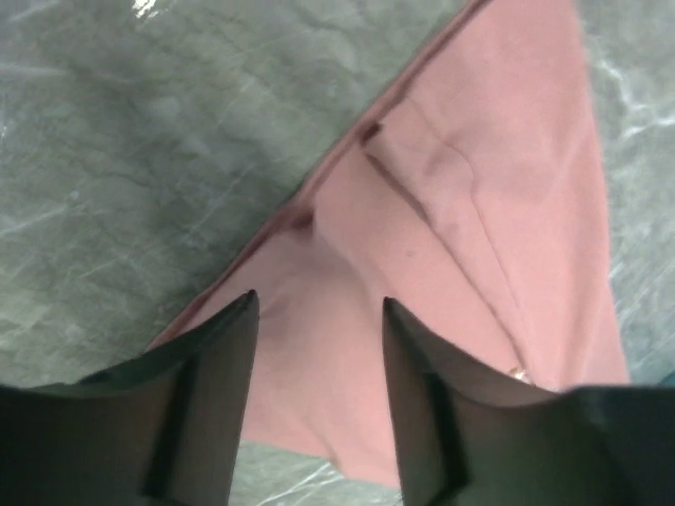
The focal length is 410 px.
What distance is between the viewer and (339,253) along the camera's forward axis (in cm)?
19.0

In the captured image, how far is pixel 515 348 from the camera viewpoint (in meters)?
0.326

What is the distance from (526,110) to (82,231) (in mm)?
197

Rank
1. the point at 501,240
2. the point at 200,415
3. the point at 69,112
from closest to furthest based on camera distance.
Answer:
the point at 200,415 < the point at 69,112 < the point at 501,240

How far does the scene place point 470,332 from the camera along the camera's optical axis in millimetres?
281

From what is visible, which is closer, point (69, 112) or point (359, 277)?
point (69, 112)

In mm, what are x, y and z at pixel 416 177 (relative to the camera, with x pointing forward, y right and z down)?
(187, 36, -35)

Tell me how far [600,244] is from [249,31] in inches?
11.55

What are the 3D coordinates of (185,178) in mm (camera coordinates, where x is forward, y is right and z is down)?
(141, -52, -26)

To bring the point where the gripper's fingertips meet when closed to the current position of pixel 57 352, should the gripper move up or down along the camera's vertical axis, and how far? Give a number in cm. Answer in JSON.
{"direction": "down", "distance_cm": 1.8}

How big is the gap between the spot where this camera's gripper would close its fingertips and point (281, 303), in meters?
0.044

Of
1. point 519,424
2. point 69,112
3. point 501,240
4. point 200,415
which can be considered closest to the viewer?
point 519,424

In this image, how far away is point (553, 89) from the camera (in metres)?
0.200

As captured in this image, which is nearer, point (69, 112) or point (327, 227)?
point (69, 112)

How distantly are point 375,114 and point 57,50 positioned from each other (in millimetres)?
105

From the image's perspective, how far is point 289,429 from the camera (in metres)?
0.240

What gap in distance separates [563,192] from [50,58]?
25.6 centimetres

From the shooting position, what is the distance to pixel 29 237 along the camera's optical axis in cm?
12.7

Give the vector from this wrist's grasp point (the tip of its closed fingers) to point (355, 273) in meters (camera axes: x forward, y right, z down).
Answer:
(0.052, 0.016, -0.009)

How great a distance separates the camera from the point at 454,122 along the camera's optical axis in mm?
182

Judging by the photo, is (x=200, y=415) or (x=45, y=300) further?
(x=45, y=300)

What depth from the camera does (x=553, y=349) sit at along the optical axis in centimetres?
35.9

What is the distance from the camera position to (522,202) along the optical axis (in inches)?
9.20

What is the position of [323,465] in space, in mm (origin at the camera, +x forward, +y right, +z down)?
(281, -9, 143)

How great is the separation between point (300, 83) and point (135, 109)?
0.054 m

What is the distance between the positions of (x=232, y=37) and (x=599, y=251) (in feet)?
0.995

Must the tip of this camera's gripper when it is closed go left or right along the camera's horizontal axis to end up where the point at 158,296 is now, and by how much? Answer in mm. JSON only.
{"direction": "left", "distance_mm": 62}
